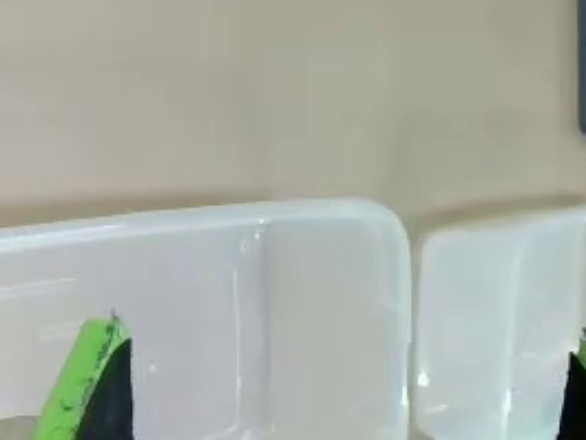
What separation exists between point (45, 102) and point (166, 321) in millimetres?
150

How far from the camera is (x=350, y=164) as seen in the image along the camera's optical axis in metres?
0.563

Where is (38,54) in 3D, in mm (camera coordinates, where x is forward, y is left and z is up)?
(403, 135, 86)

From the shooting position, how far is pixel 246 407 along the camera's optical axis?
52.3cm

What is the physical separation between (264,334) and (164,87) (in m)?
0.177

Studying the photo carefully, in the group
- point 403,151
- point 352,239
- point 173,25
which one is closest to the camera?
point 173,25

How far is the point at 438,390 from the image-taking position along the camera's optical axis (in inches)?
25.99

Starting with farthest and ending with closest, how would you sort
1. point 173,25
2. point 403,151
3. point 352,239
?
1. point 403,151
2. point 352,239
3. point 173,25

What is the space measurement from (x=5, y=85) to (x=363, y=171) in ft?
0.890

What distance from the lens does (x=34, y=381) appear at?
0.421 metres

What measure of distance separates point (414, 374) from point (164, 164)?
0.292 metres

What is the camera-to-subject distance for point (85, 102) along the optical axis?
1.395 ft

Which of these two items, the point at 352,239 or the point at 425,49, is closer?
the point at 352,239

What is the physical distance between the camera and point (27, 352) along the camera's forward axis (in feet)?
1.367

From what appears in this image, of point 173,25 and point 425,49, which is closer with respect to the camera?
point 173,25

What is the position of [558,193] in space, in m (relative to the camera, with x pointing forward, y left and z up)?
(0.757, -0.260, 0.023)

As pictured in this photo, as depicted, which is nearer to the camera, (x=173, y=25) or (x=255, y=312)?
(x=173, y=25)

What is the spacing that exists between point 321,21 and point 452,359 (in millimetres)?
309

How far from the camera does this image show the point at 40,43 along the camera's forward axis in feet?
1.323

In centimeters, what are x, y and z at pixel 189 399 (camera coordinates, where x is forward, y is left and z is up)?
(49.1, 6.5, -11.2)

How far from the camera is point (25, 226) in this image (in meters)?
0.399

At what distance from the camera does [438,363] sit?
0.655 m

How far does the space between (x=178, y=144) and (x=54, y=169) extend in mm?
80
